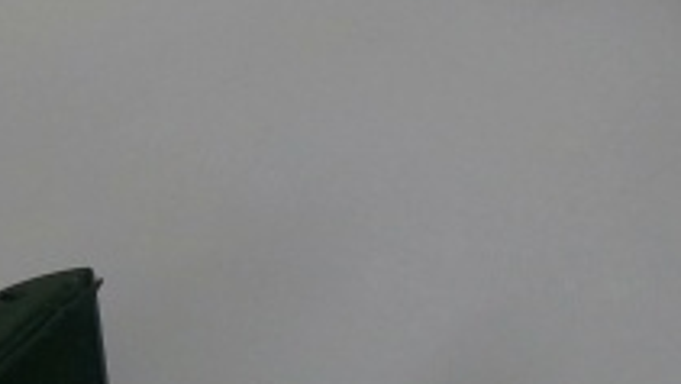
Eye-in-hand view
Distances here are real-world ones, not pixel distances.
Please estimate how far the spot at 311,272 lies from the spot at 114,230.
6.0 cm
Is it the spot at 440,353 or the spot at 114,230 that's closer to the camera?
the spot at 440,353
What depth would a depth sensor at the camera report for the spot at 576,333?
17.8 cm
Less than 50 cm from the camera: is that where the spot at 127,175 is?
yes
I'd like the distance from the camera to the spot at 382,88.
25.8 cm
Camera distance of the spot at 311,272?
19.3 cm
